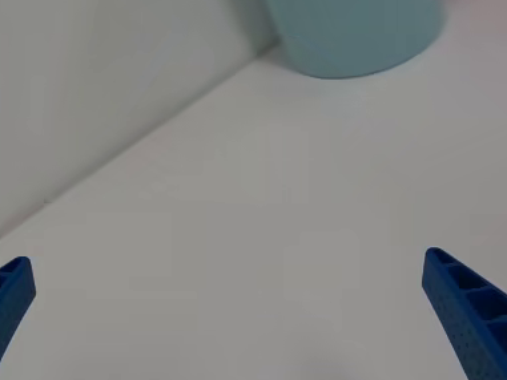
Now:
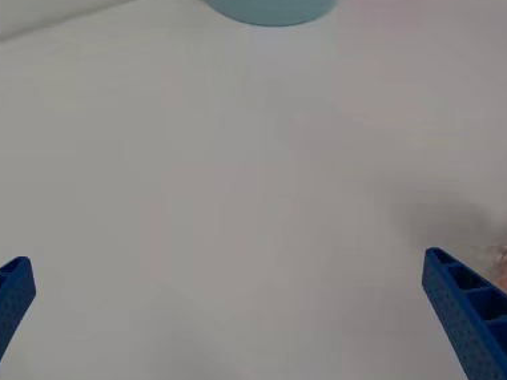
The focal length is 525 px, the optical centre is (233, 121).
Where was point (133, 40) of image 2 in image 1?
[216, 138]
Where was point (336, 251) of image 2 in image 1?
out of view
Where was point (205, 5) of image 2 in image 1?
[288, 72]
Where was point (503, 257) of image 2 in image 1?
out of view
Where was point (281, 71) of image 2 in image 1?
[405, 126]
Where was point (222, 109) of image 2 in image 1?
[343, 201]
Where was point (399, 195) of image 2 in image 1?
out of view
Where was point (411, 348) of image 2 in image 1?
out of view
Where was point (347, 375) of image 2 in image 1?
out of view
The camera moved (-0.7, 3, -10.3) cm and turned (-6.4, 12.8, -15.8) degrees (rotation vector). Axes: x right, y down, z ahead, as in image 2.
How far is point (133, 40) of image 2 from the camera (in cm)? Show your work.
Same point in image 1: (216, 138)
Lens distortion: small
Without the rotation = (216, 138) rotated by (6.4, -12.8, 15.8) degrees = (101, 57)
Shift in x = 101 - 133 = -32 px
Pixels from centre = 101 - 233 = -132 px
Depth = (focal length * move right - pixels from centre * move ahead) / shift = (525 * (-0.7) - (-132) * (-10.3)) / (-32) = (-367.5 - 1359.6) / (-32) = -1727.1 / (-32) = 54.0 cm
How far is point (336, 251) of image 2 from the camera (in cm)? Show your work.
Same point in image 1: out of view, so can't triangulate
Depth ≈ 33.6 cm
